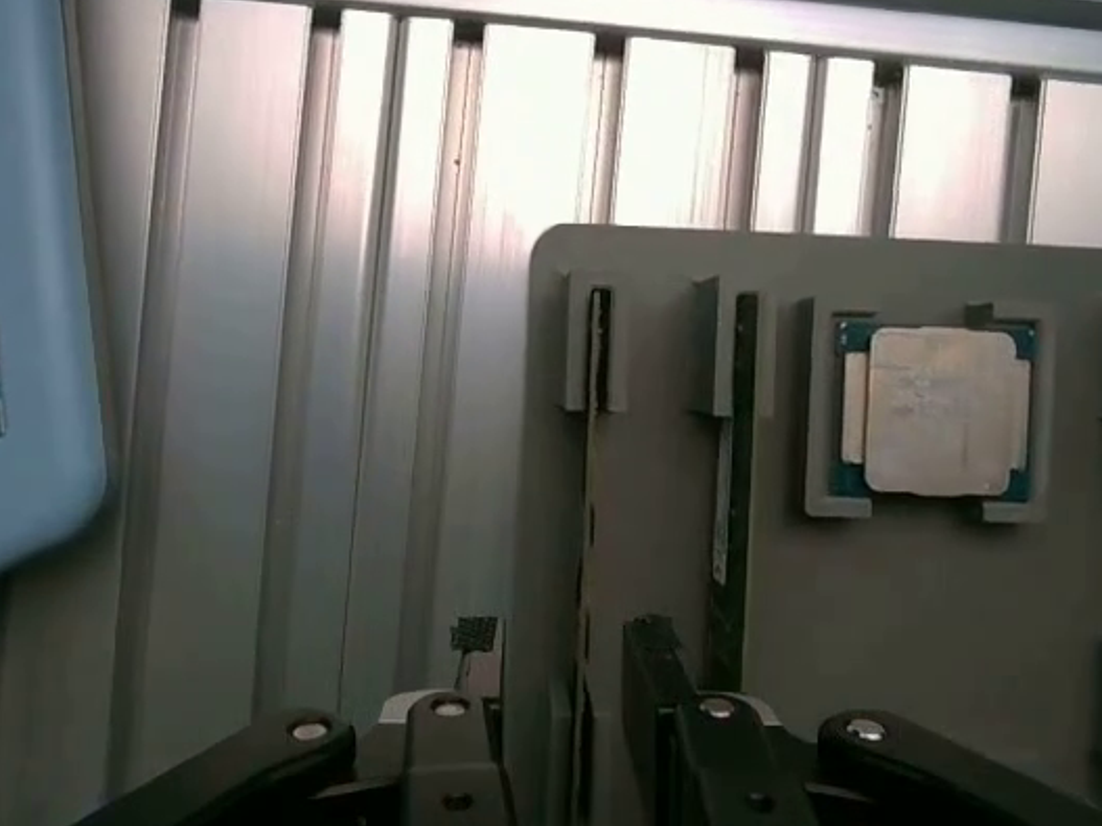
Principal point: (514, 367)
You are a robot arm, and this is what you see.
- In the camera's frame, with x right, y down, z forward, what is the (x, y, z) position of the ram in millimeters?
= (20, 37, 217)
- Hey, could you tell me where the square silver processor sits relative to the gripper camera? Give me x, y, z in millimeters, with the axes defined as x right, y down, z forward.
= (109, 11, 211)
